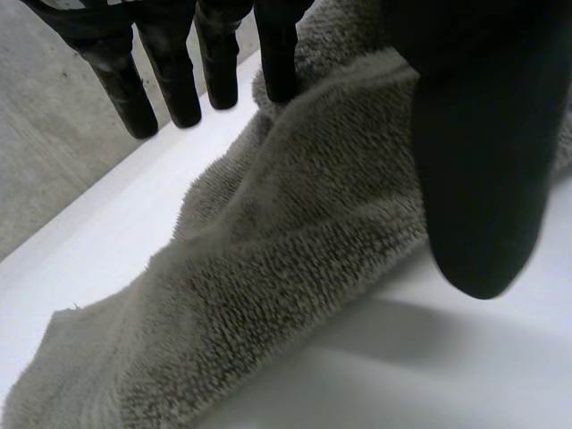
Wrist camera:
If I'm looking through this camera, how far away is the spot at pixel 43,229?
=> 51.7 cm
Work out how far the spot at pixel 1,264 is from the camera's viewpoint.
=> 48.4 cm
Please compare the spot at pixel 65,174 and the spot at pixel 77,260 and say which is nearer to the camera.
=> the spot at pixel 77,260
